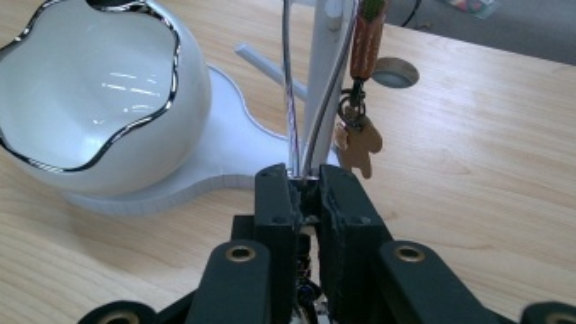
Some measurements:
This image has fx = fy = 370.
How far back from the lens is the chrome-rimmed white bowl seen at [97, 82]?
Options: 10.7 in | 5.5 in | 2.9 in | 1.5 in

10.7 in

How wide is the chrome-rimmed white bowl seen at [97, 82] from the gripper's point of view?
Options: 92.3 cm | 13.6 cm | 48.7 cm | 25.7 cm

13.6 cm

